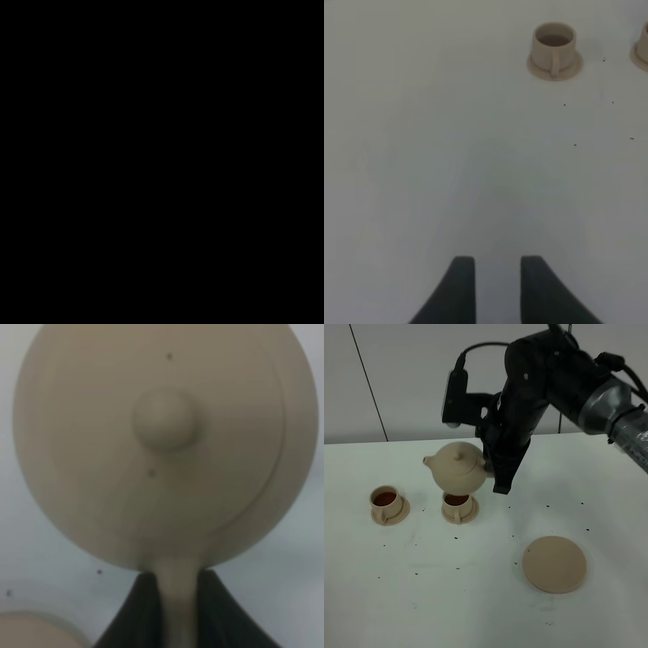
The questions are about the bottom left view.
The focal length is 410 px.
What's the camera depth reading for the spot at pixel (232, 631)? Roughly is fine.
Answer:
I'd say 83 mm.
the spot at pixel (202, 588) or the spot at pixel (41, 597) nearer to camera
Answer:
Pretty sure it's the spot at pixel (202, 588).
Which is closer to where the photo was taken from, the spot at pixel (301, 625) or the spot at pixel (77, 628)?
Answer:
The closer one is the spot at pixel (77, 628).
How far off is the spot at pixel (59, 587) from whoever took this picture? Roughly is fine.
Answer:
It's about 265 mm away.
